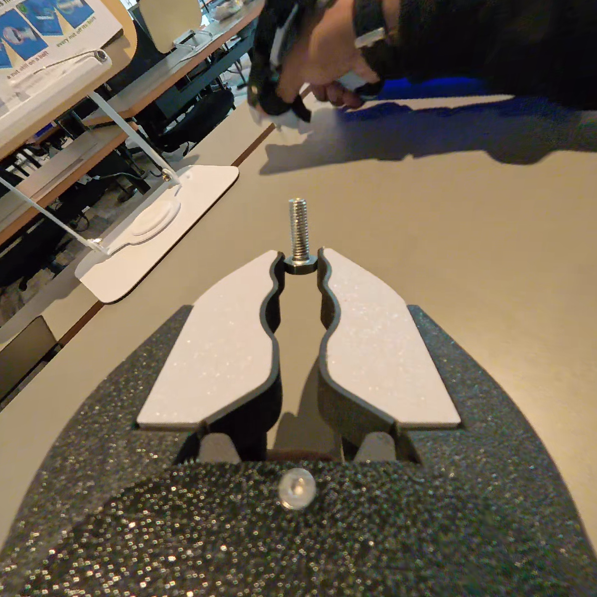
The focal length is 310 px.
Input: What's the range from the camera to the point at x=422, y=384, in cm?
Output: Close to 7.3 centimetres.
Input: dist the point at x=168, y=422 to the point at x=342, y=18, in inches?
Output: I'd say 11.7 inches.
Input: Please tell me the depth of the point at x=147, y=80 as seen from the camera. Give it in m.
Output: Depth: 1.637 metres.
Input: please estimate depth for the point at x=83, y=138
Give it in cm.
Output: Depth: 167.6 centimetres.
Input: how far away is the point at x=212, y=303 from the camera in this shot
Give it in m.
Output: Approximately 0.096 metres.
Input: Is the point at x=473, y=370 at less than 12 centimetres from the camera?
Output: Yes.
